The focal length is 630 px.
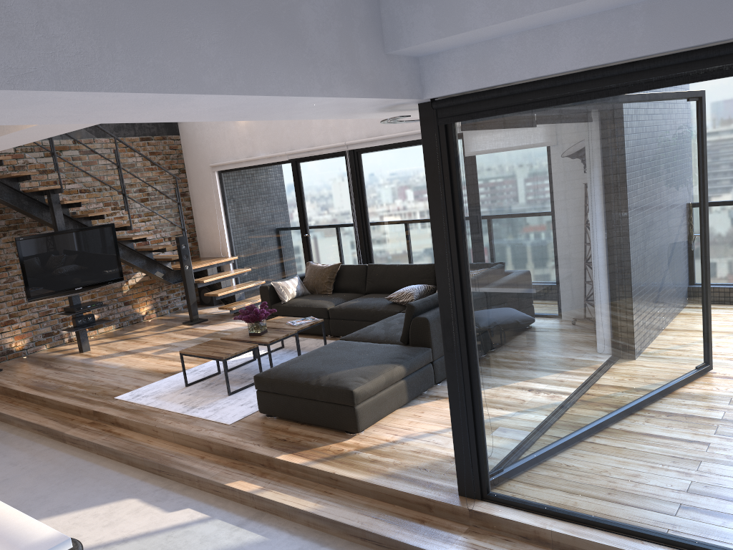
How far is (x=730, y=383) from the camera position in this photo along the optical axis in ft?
8.23

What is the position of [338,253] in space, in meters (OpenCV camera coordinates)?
(-0.38, -0.41, 8.46)

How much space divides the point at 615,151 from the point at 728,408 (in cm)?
112

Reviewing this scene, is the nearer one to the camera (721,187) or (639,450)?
(721,187)

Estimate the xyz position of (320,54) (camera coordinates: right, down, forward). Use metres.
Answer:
(-0.17, -0.85, 2.35)

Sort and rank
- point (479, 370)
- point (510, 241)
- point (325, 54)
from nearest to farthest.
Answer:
point (325, 54) → point (510, 241) → point (479, 370)

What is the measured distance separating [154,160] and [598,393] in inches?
323

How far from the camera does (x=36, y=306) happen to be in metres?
8.16

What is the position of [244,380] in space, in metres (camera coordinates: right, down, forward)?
(-1.13, 0.89, 5.88)

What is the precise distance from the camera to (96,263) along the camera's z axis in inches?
307

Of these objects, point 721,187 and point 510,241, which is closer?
point 721,187

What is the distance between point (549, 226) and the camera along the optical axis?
2827 millimetres

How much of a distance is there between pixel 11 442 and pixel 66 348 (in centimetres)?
275

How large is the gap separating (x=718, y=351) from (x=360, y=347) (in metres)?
3.02

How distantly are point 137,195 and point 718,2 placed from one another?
290 inches

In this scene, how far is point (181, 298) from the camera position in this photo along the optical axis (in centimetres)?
988

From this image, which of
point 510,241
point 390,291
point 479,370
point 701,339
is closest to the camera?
point 701,339

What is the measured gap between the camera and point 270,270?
9321 mm

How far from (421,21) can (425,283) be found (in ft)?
15.0

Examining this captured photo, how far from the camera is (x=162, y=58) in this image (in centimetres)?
182

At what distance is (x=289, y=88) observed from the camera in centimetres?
222

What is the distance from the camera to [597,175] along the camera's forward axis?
2652 mm

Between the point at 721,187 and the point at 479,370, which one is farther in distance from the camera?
the point at 479,370
